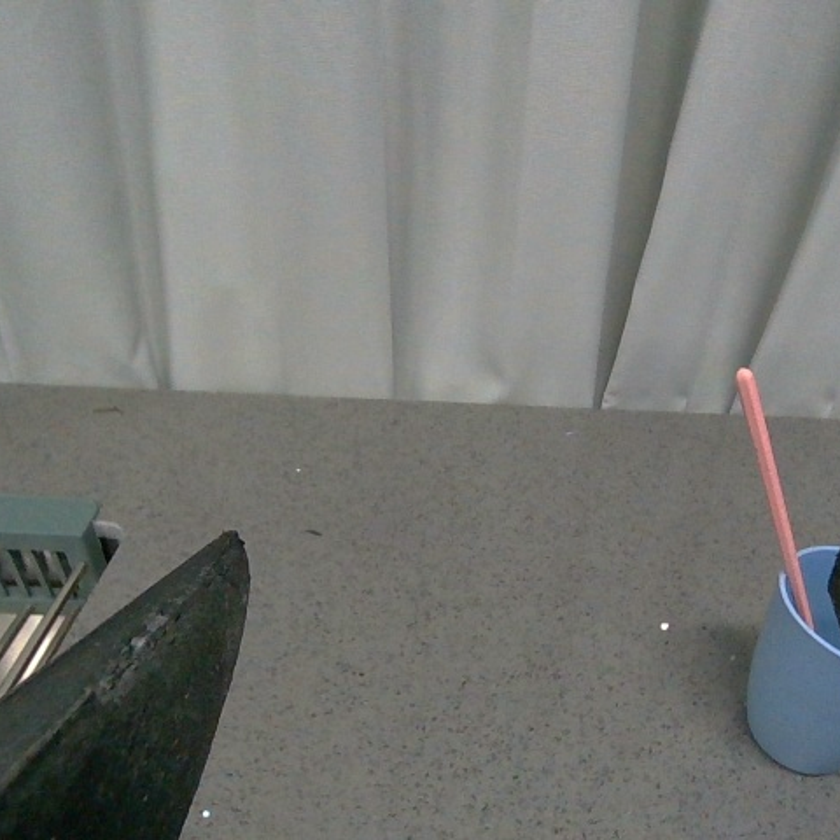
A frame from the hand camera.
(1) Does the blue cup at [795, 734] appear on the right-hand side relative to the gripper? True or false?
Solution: True
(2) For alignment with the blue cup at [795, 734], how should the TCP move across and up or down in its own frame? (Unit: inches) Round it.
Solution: Right by 6 inches and down by 10 inches
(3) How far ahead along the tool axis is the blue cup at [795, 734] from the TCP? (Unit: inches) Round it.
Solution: 6 inches
